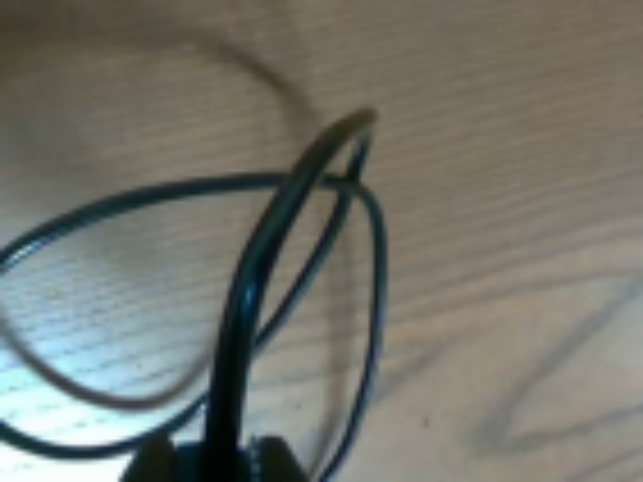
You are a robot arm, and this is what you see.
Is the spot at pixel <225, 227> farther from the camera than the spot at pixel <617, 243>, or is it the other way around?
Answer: spot at pixel <617, 243>
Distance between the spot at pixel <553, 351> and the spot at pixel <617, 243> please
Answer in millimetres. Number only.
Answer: 53
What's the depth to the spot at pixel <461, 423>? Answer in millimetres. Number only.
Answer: 295
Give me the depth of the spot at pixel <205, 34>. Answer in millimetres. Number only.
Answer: 226
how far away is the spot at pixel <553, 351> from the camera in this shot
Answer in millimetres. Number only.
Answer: 311
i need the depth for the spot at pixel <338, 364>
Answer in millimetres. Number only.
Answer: 266
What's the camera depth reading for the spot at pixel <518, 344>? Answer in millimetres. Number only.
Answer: 302
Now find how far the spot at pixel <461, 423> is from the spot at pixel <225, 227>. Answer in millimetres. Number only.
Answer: 128
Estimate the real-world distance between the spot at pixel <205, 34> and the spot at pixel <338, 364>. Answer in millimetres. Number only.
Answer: 126
